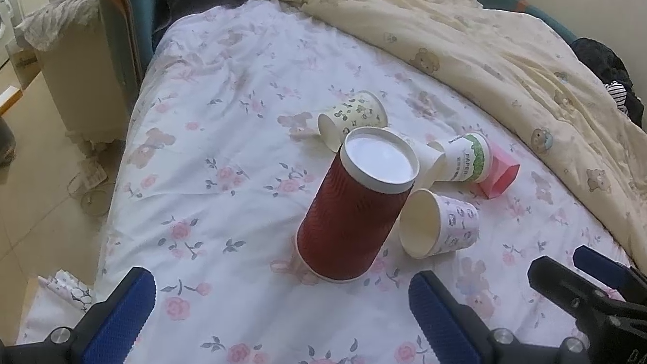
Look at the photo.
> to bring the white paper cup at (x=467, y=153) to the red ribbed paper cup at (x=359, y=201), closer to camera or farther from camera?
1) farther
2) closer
2
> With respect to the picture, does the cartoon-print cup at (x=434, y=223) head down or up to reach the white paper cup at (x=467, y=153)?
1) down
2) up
2
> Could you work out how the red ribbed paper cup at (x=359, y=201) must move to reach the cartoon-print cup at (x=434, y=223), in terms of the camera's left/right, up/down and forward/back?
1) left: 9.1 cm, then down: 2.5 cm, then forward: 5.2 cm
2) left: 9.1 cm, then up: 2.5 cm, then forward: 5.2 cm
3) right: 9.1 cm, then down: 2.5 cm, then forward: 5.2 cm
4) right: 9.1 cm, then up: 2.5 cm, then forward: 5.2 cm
3
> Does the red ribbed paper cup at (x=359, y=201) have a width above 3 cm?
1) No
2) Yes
2
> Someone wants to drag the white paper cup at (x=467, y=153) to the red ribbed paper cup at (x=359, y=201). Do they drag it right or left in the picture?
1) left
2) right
1
